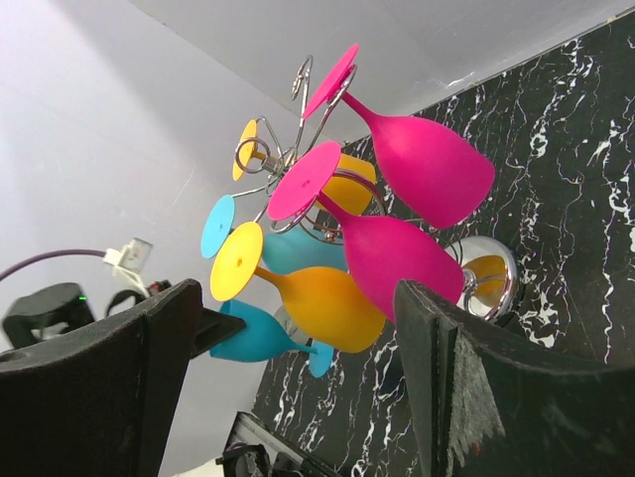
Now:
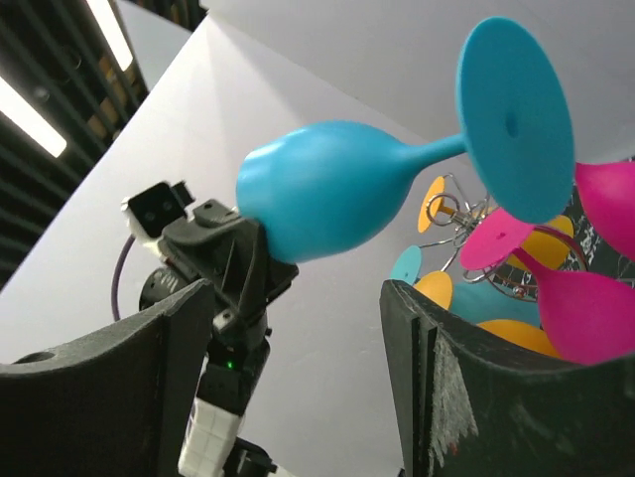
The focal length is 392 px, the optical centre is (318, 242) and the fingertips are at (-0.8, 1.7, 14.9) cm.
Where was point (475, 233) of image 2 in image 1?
[284, 180]
